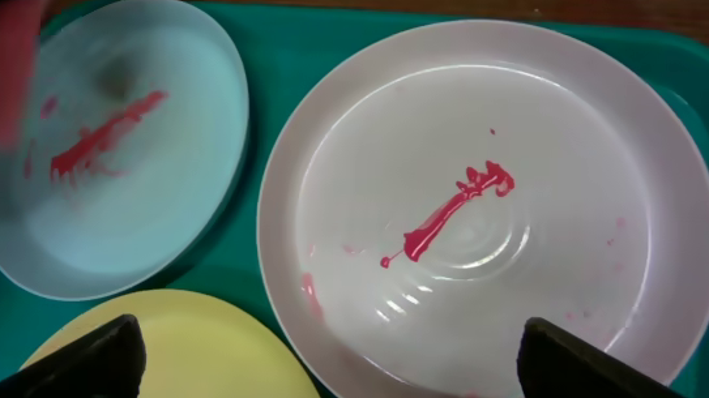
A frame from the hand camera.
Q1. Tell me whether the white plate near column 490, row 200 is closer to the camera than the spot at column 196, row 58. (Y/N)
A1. Y

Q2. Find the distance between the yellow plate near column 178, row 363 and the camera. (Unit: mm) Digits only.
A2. 209

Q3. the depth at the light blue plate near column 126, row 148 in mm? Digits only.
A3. 252

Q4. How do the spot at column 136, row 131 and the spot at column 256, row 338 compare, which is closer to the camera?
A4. spot at column 256, row 338

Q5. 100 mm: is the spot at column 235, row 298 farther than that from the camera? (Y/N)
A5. Y

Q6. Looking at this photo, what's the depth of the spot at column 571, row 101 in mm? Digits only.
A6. 200

